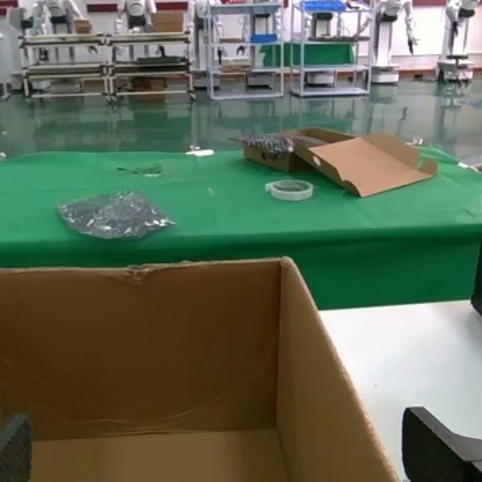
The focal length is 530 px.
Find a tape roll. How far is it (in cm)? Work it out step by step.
Location: (290, 188)
Endpoints: (266, 191), (313, 191)
Apparent span = 313 - 266 = 47 px
Real span ~ 9.3 cm
Distance = focal length * real span / apparent span = 530 * 9.3 / 47 = 104.9 cm
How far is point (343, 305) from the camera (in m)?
0.921
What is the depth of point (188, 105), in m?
6.320
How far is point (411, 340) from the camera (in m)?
0.559
